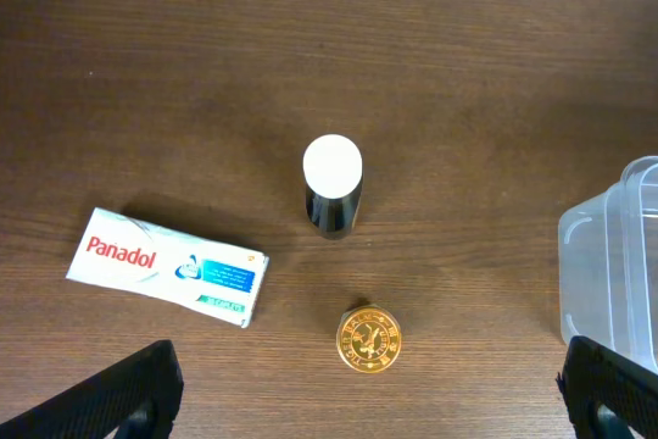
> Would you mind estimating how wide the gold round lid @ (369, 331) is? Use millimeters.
40
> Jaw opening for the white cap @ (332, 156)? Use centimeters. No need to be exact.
3
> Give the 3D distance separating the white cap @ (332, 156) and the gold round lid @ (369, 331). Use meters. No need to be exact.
0.11
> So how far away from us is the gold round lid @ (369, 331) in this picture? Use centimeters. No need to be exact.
24
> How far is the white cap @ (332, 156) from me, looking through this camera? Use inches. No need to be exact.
8
